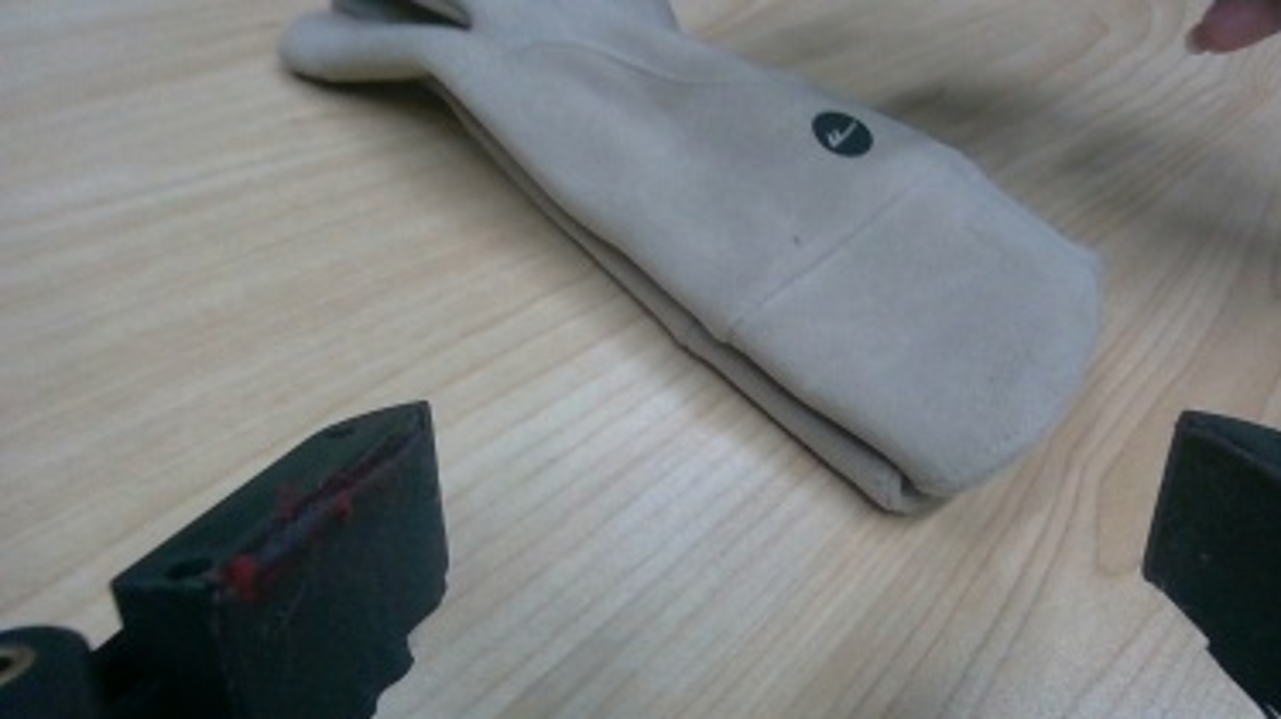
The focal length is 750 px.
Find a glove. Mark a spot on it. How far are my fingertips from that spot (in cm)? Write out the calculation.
Where the fingertips would meet: at (789, 460), depth ≈ 11.4 cm
Glove: at (834, 261), depth ≈ 16.2 cm
Ahead = object depth - fingertip depth = 16.2 - 11.4 = 4.8 cm
Right of the fingertips ≈ 1.4 cm
Down from the fingertips ≈ -4.0 cm
Straight-line distance = √(ahead² + right² + down²) = √(4.8² + 1.4² + (-4.0)²) = 6.4 cm
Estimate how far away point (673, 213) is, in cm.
16.9
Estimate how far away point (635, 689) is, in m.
0.117
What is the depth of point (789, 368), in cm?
15.2
